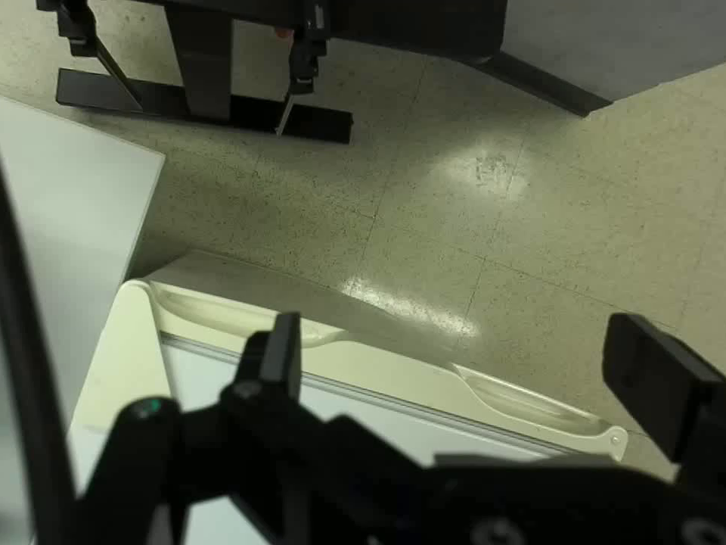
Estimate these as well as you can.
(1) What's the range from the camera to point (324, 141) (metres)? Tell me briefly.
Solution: Point (324, 141) sits about 1.35 meters away.
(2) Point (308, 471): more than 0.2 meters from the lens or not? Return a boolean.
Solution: false
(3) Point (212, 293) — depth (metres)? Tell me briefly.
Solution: Depth: 0.49 meters.
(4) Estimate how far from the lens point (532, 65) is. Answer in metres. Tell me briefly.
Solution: Looks like 1.39 meters.
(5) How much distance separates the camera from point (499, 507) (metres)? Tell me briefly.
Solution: Point (499, 507) sits about 0.08 meters away.
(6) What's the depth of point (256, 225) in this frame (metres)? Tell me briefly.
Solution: About 1.37 meters.
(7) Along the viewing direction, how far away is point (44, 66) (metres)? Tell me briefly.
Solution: Close to 1.27 meters.
